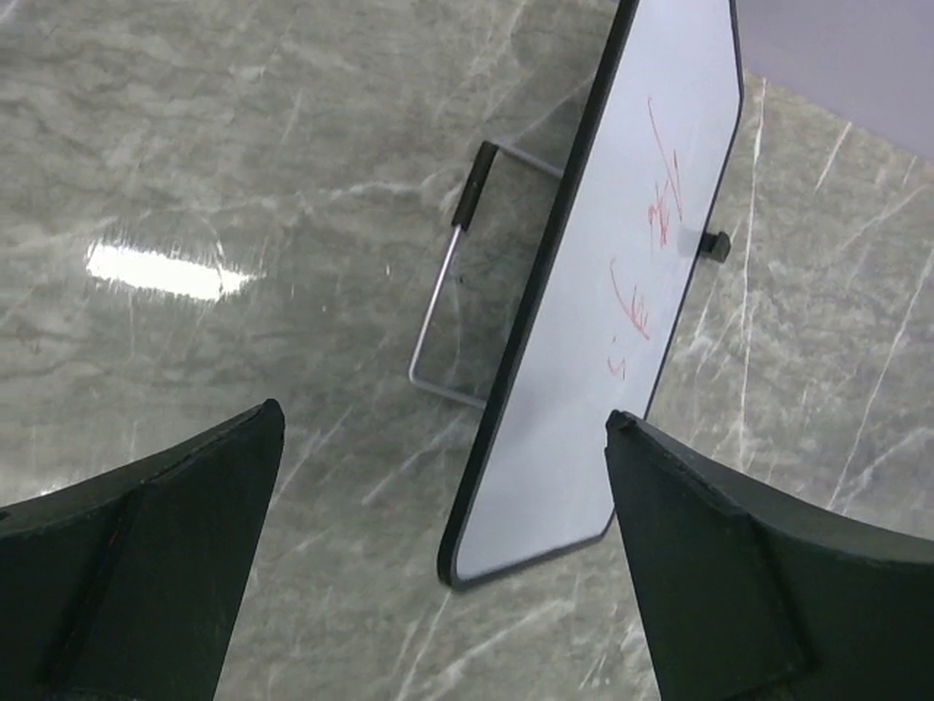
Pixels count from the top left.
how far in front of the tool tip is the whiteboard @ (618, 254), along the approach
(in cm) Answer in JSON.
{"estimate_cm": 10.7}

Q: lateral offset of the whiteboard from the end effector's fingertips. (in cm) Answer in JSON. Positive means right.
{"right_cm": 7.0}

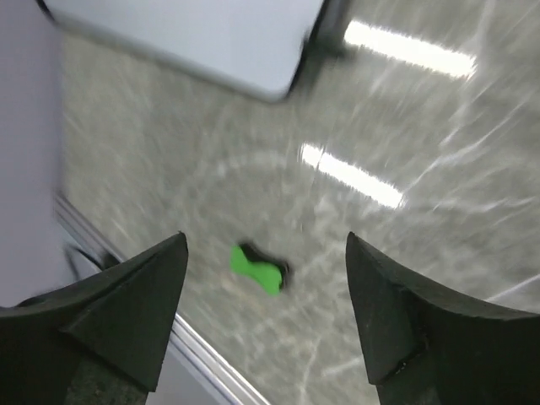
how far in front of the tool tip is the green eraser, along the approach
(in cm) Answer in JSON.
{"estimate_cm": 10.3}

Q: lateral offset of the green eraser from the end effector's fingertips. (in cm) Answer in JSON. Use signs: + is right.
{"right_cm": -2.3}

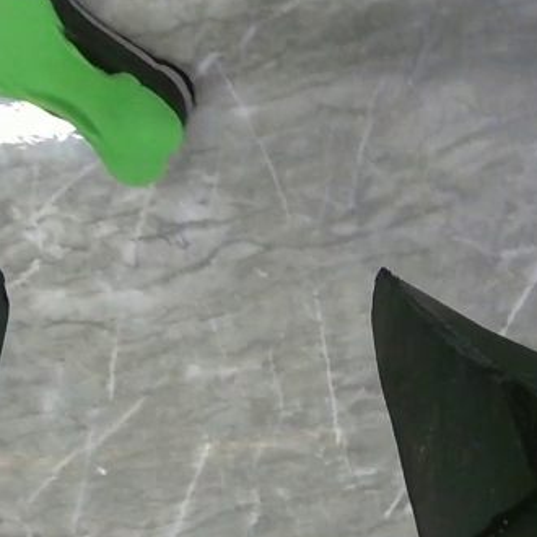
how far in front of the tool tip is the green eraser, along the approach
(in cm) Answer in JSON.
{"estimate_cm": 7.7}

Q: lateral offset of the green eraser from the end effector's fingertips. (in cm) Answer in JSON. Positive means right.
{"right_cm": -4.6}

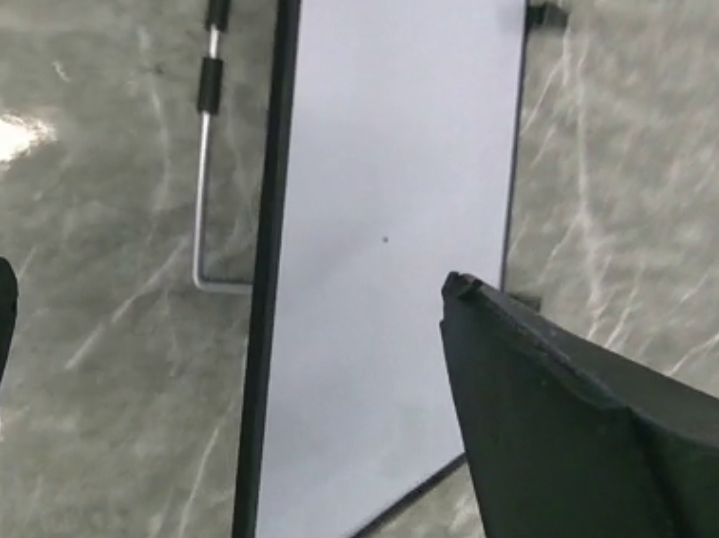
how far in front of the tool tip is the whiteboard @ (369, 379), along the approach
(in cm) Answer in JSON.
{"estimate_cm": 3.6}

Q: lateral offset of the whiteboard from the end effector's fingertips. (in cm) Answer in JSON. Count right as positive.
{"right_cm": 4.5}

